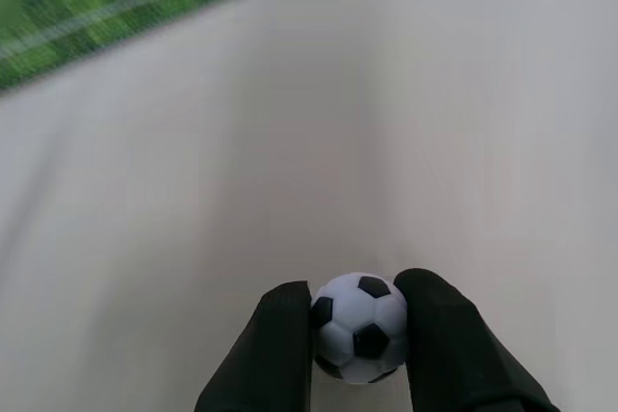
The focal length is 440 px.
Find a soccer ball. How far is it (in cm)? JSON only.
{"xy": [360, 326], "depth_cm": 8.4}
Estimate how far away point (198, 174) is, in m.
0.13
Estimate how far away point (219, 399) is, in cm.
6.3
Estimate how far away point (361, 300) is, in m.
0.09
